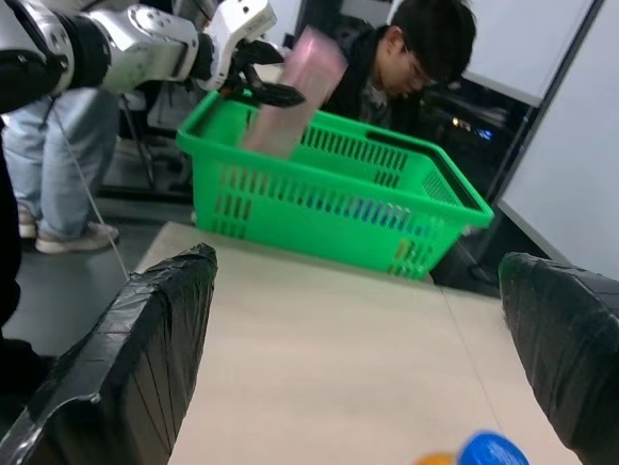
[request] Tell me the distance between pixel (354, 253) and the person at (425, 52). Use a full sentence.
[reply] As the crow flies, pixel (354, 253) to the person at (425, 52) is 0.626 m.
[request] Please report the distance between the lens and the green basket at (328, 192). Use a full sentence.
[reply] The camera depth at the green basket at (328, 192) is 0.523 m.
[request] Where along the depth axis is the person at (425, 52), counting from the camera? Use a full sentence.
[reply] The person at (425, 52) lies at roughly 0.959 m from the camera.
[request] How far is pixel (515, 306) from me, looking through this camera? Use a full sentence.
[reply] In this image, the depth of pixel (515, 306) is roughly 0.095 m.
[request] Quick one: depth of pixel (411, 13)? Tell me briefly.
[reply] In camera coordinates, pixel (411, 13) has a depth of 0.955 m.
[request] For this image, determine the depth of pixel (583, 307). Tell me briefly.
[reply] Pixel (583, 307) appears at a camera distance of 0.071 m.
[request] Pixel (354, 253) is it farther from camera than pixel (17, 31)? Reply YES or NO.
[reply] YES
